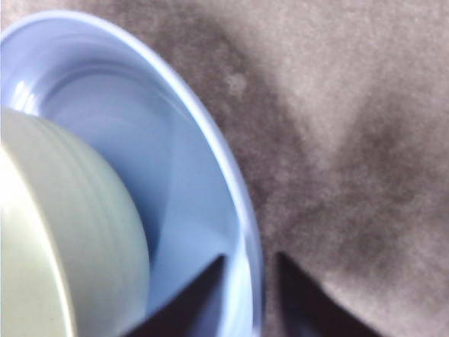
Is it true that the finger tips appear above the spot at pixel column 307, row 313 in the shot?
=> Yes.
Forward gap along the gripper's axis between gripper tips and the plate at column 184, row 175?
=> 2.5 centimetres.
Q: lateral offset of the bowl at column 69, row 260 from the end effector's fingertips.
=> Just about 5.4 centimetres to the left.
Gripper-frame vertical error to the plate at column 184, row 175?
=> Offset is 2.5 centimetres up.
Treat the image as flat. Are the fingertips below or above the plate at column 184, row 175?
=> The fingertips appear below the plate at column 184, row 175 in the image.
